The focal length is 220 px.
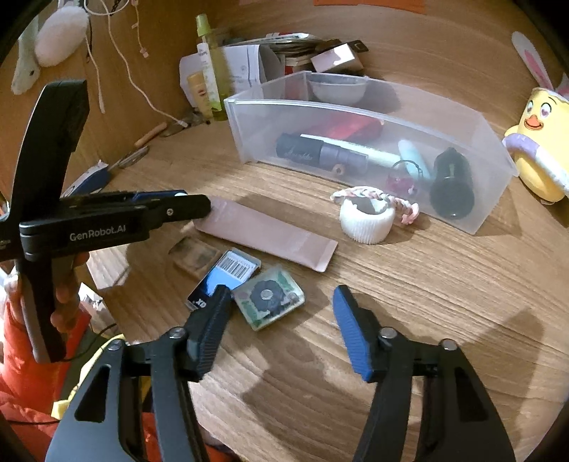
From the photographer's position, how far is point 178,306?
13.4cm

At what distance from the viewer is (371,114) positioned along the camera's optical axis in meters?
0.124

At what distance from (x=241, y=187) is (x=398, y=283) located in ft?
0.530

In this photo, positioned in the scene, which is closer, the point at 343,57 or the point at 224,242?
the point at 224,242

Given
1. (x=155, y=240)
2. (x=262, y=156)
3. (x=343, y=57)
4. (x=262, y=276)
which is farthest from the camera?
(x=343, y=57)

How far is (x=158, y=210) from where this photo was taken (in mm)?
128

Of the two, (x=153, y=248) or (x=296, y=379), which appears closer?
(x=296, y=379)

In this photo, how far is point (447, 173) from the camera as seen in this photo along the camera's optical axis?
0.119 m

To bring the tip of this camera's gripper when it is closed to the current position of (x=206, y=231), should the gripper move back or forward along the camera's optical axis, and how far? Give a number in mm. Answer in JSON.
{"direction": "forward", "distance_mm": 37}

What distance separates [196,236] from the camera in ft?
0.570

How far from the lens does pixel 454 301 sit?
0.107 meters

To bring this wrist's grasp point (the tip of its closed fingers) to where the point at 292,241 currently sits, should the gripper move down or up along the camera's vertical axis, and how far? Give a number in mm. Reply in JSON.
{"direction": "up", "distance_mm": 33}

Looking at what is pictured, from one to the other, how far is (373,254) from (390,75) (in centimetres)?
36.2

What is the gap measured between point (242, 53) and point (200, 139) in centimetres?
15.9

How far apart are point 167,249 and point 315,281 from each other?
12.4 cm

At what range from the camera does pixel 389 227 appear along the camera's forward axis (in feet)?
0.458

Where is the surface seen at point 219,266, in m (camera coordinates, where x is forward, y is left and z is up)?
(0.143, 0.041, -0.020)

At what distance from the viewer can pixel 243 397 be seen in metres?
0.093

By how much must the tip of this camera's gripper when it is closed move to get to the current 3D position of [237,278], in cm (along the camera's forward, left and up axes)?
(0.6, 2.8, 1.0)

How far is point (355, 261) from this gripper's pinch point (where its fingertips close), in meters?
0.054

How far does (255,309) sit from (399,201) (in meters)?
0.125

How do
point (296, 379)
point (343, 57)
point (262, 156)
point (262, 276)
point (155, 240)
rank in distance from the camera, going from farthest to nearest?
point (343, 57) → point (262, 156) → point (155, 240) → point (262, 276) → point (296, 379)

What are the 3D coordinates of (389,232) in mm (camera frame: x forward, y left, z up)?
(152, -83, 3)

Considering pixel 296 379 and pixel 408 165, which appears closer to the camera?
pixel 296 379

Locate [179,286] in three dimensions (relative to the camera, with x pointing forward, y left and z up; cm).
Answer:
(14.4, 7.3, -3.7)

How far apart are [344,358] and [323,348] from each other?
1.3cm

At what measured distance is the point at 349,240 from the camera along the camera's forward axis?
153 millimetres
